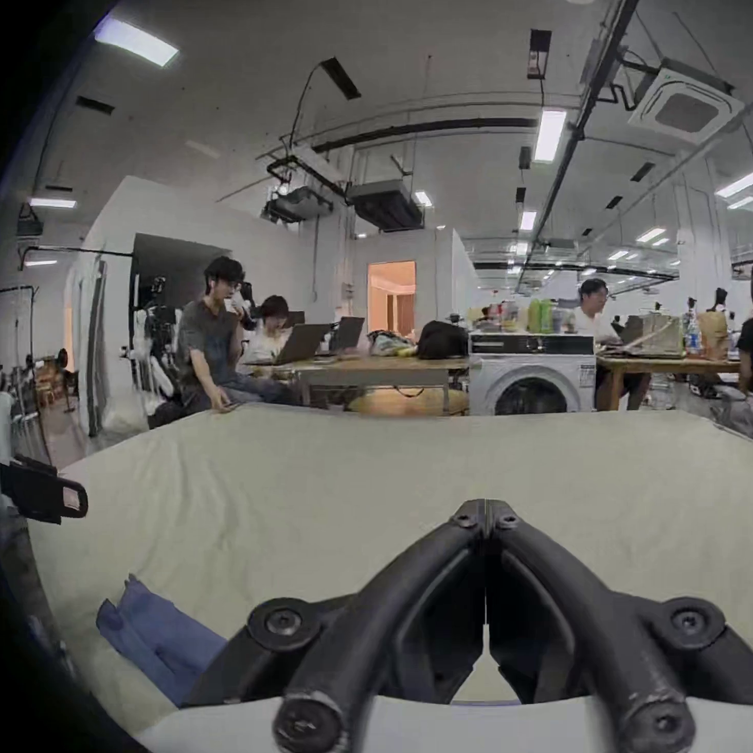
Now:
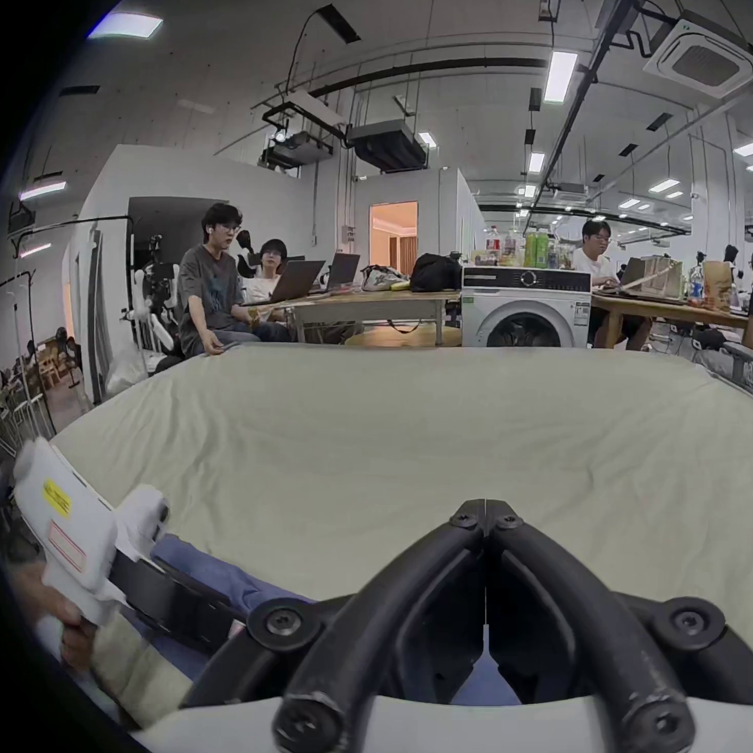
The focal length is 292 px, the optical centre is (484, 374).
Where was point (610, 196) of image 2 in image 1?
[599, 249]
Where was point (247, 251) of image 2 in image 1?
[249, 304]
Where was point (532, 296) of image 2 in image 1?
[538, 361]
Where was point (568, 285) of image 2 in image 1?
[572, 348]
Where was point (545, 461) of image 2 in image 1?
[580, 535]
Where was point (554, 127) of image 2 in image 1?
[544, 185]
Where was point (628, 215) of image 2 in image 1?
[617, 266]
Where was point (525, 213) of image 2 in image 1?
[517, 270]
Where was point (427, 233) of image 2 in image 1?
[425, 292]
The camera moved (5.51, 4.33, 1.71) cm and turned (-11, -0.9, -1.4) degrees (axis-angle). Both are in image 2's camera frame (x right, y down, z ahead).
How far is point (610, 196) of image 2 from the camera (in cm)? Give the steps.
Same point in image 1: (599, 249)
Lens distortion: too large to triangulate
Depth by eye ≈ 690.3 cm
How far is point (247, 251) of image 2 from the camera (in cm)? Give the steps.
Same point in image 1: (249, 304)
Lens distortion: too large to triangulate
Depth by eye ≈ 261.9 cm
